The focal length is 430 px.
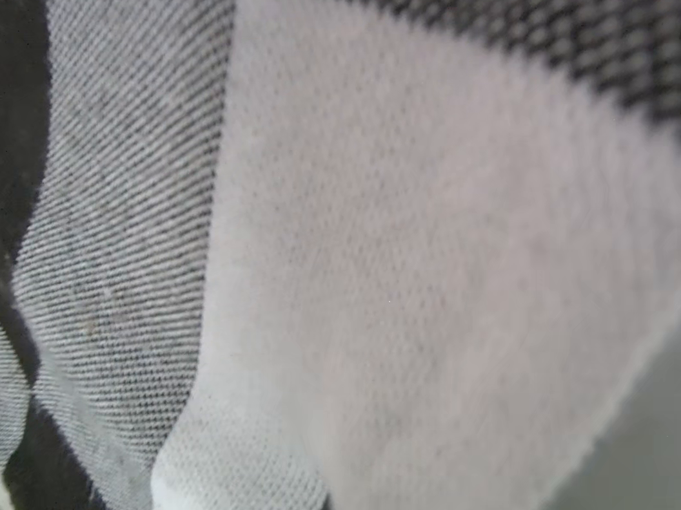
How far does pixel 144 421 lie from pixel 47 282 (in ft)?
0.158

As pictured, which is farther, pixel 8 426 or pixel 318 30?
pixel 8 426

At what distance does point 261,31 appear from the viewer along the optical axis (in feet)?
0.235

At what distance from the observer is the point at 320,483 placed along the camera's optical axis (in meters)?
0.088

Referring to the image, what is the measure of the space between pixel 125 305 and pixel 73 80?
0.051 metres

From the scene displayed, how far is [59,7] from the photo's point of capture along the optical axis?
103mm

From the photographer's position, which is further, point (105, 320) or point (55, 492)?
point (55, 492)

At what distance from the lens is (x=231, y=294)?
0.301 ft

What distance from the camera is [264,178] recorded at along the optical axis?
0.078m

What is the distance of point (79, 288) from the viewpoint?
0.402 ft

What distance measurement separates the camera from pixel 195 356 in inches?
4.09

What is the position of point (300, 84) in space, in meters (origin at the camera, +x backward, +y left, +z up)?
(-0.070, 0.006, 0.025)

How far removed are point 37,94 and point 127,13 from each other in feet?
0.156

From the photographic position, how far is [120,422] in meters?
0.127

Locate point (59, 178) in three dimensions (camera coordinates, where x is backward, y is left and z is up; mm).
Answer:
(-119, 73, 19)

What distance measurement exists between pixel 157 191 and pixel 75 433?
4.06 inches

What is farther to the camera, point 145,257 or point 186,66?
point 145,257
